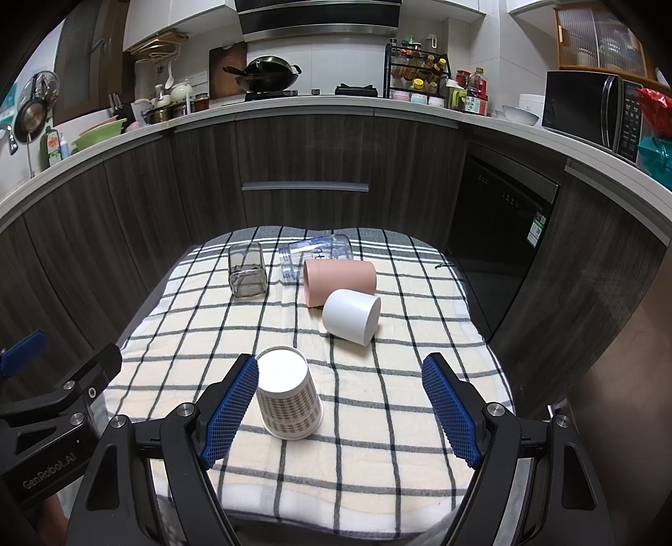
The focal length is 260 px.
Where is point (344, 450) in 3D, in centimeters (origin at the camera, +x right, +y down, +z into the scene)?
(0.6, 17.1, 23.7)

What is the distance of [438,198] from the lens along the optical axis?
41.59 inches

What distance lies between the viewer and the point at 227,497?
0.181 m

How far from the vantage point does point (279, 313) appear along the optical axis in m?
0.394

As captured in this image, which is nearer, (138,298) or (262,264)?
(262,264)

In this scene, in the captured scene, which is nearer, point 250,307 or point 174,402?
point 174,402

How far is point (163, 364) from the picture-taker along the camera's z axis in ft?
0.980

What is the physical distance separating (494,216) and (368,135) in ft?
1.929

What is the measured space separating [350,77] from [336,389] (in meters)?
1.625

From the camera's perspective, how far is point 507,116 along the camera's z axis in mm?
647

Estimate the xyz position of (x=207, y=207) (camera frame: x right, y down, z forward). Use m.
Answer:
(-0.675, -0.420, 1.160)

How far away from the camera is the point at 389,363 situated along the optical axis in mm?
327

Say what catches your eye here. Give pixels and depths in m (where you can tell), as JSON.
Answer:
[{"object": "square glass", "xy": [247, 271]}, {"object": "white cup", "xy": [351, 315], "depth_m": 0.319}, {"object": "clear bottle", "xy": [315, 254]}, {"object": "checked cloth", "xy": [378, 420], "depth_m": 0.266}, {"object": "pink cup", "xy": [338, 279], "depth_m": 0.372}, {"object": "plaid paper cup", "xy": [288, 395], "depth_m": 0.199}]

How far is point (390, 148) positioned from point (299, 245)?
78.0 centimetres

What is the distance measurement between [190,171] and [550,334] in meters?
1.516

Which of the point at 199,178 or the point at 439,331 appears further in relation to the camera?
the point at 199,178

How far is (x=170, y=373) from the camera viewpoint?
0.290m

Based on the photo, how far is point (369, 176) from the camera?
103.4 cm
